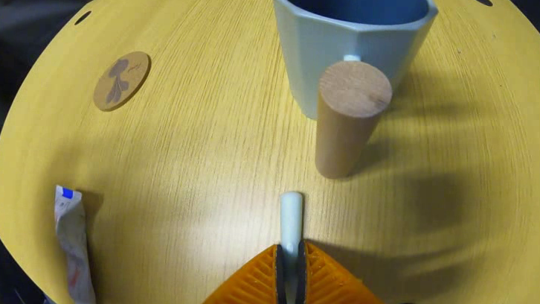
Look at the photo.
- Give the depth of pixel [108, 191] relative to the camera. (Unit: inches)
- I'd estimate 7.2 inches.
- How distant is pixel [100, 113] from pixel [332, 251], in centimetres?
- Straight line: 27.2 centimetres.
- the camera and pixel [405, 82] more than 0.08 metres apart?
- yes
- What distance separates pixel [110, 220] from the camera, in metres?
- Looks like 0.175 metres.
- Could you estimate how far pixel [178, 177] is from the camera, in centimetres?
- Around 17.5 centimetres.
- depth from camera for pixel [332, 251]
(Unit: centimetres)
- The camera is 14.0 centimetres from pixel [332, 251].
